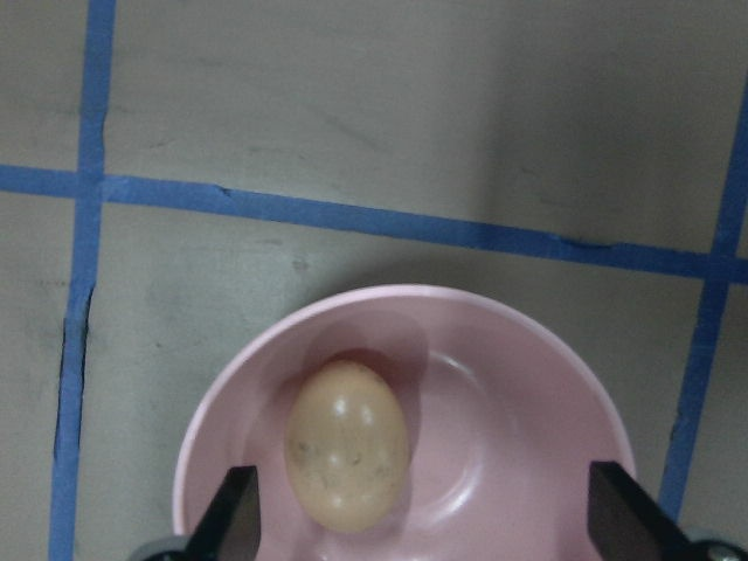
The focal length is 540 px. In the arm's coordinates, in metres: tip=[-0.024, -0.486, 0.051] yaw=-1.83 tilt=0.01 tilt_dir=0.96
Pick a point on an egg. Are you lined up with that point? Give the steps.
Egg: at (346, 431)
Going straight down, the gripper lands at: (414, 447)
Offset right in the image ≈ -0.022 m
Offset up in the image ≈ 0.009 m
Image right, in the arm's axes = (cos(yaw), sin(yaw)) = (cos(-1.83), sin(-1.83)) = (-0.256, -0.967)
Image up, in the arm's axes = (-sin(yaw), cos(yaw)) = (0.967, -0.256)
Move = offset right · image right + offset up · image up = -0.022 · (-0.256, -0.967) + 0.009 · (0.967, -0.256) = (0.014, 0.019) m
Target = tip + move = (-0.024, -0.486) + (0.014, 0.019) = (-0.010, -0.467) m
Distance to move = √(0.014² + 0.019²) = 0.024 m
Lined up (within 0.02 m)? 0.024 ≥ 0.02, so no
